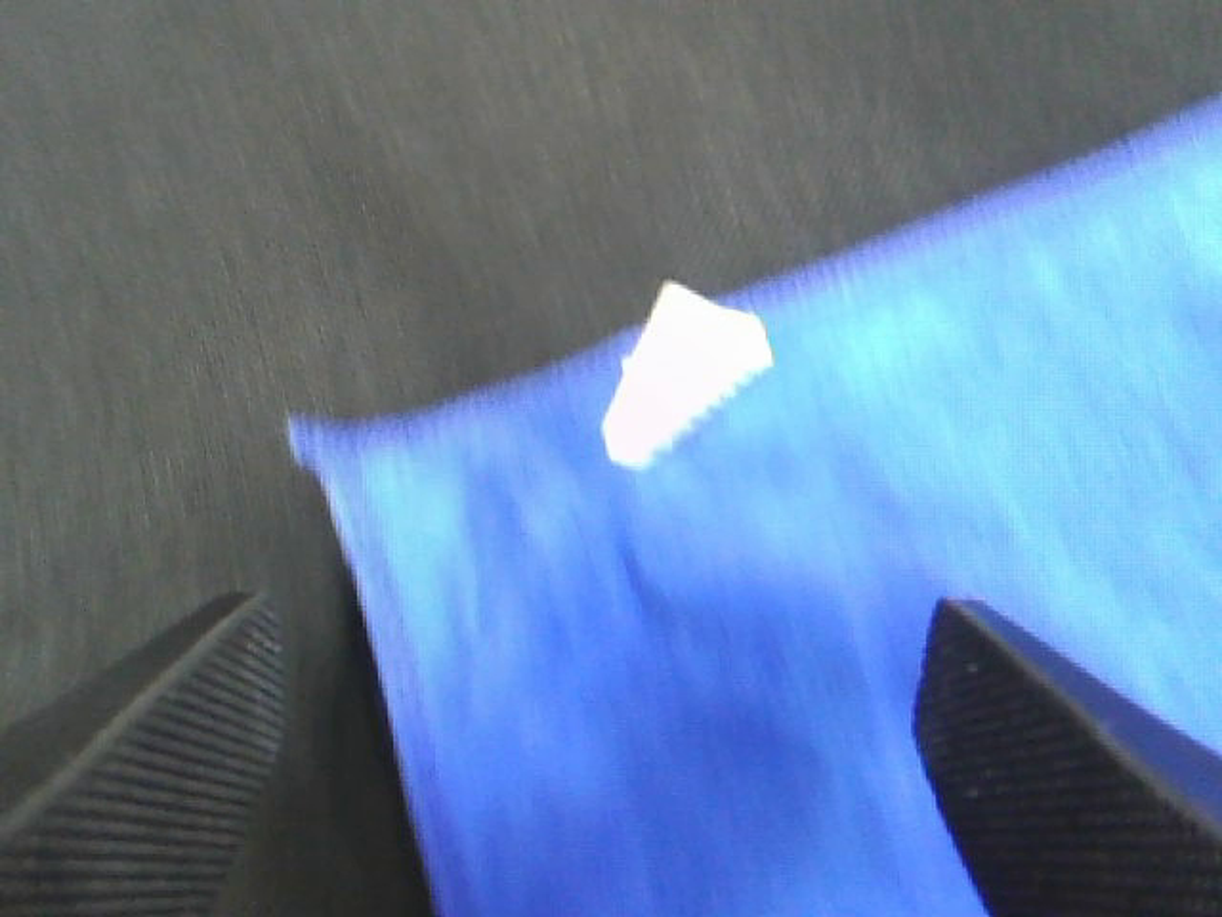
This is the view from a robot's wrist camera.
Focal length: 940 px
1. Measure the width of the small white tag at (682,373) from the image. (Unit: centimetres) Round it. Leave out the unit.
2
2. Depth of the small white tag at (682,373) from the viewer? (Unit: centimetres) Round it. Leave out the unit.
18
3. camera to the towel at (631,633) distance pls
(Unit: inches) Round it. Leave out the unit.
6
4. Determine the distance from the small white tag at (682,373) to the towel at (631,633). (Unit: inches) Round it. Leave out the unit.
2
